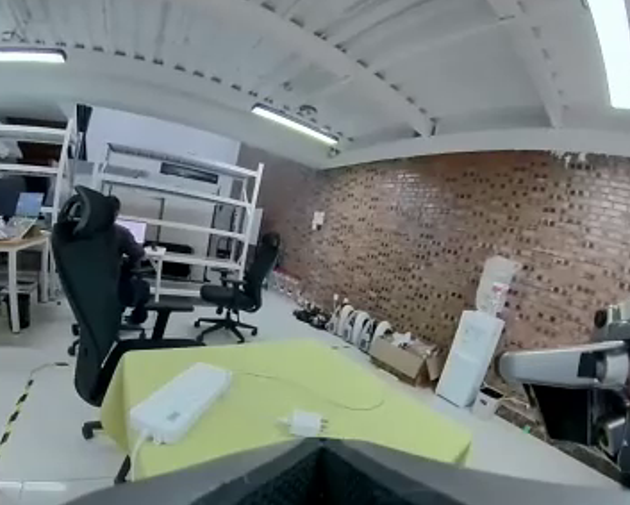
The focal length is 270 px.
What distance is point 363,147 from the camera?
13.501 feet

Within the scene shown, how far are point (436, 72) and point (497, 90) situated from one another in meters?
0.594

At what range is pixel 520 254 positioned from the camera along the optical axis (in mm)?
2079

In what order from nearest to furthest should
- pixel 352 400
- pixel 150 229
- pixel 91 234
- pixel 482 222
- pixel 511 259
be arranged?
pixel 352 400
pixel 91 234
pixel 511 259
pixel 482 222
pixel 150 229

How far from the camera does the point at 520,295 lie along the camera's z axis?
2000 millimetres

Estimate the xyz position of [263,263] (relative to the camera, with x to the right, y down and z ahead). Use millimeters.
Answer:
(-500, 95, 2599)

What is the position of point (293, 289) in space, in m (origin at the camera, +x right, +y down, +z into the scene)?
(-0.374, 0.643, 4.653)

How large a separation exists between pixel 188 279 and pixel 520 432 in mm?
4780

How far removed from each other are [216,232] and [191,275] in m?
1.331

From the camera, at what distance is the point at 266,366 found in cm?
63.7

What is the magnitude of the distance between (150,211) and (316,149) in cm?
291.8

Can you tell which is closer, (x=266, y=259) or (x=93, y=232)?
(x=93, y=232)

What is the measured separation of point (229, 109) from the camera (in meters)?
3.677

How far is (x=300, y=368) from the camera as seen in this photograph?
2.193 feet

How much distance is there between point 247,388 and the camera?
51.6 cm

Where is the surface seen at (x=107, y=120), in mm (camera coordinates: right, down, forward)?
(-3991, -2792, 4507)

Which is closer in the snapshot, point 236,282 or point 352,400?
point 352,400

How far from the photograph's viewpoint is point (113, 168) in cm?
372.8

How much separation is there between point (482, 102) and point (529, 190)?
41.61 inches

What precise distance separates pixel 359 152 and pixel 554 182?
2700mm

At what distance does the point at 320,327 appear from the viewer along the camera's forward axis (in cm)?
339.2

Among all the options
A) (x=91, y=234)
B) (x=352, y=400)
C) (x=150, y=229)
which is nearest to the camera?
(x=352, y=400)

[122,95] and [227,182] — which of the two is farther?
[227,182]
